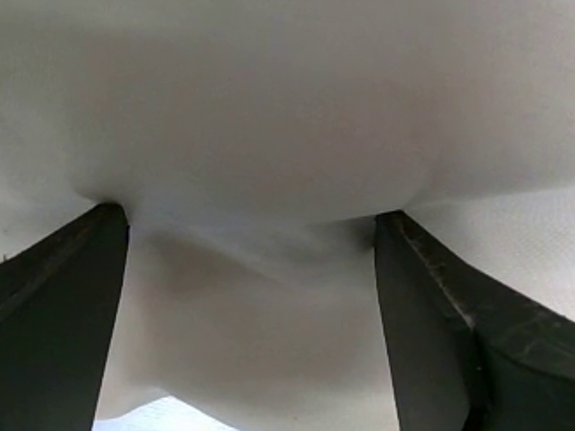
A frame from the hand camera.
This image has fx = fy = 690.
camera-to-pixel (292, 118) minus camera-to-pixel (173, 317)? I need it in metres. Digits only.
-0.053

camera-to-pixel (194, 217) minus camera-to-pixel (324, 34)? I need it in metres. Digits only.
0.037

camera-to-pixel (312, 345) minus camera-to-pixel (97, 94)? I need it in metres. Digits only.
0.054

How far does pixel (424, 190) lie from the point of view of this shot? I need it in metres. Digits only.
0.132

